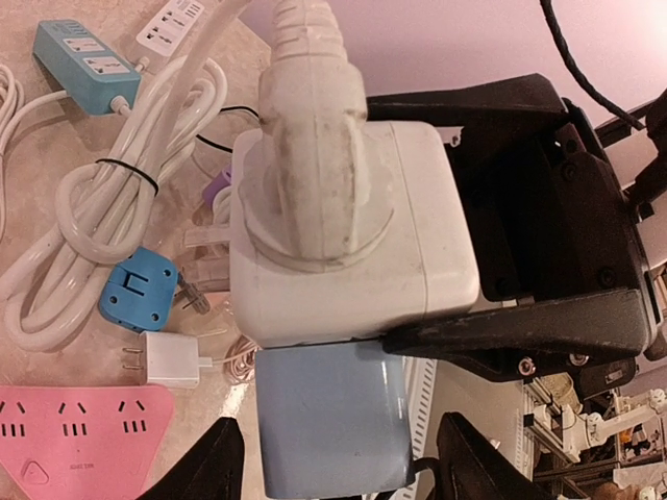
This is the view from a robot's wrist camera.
Between the small blue adapter seen at <138, 292> and the blue plug seen at <328, 416>, the lens is nearest to the blue plug.
Between the white charger seen at <172, 359> and point <98, 152>, the lens is nearest to the white charger seen at <172, 359>.
Between point <504, 352> and the white corded plug seen at <313, 135>, the lens is nearest to the white corded plug seen at <313, 135>.
Between the white cube socket seen at <417, 229> and point <487, 365>, the lens is nearest to the white cube socket seen at <417, 229>.
Between point <627, 401> and the blue power strip seen at <83, 63>, the lens is nearest to the blue power strip seen at <83, 63>.
Between point <577, 235> and point <305, 321>, the lens is nearest to point <305, 321>.
The blue power strip seen at <83, 63> and the white cube socket seen at <417, 229> are 307 mm apart.
